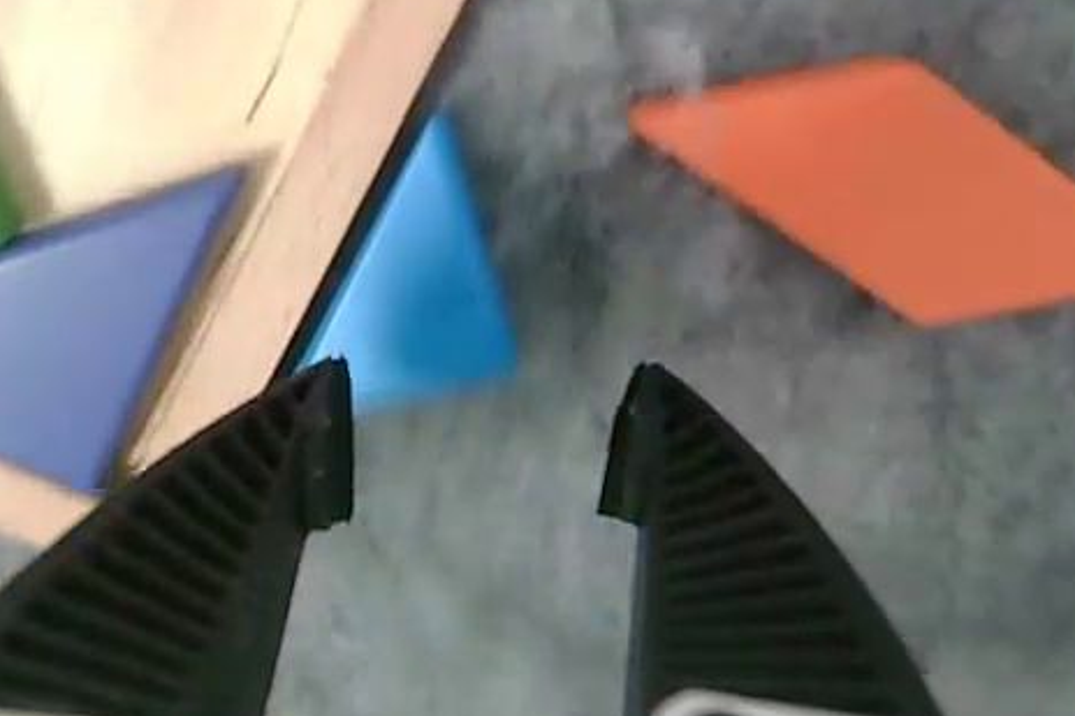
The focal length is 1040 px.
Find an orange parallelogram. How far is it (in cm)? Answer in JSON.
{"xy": [886, 186], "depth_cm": 13.0}
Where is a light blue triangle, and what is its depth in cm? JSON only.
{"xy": [411, 295], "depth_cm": 13.4}
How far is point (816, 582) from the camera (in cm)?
9.1
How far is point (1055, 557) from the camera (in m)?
0.152
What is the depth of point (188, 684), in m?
0.081
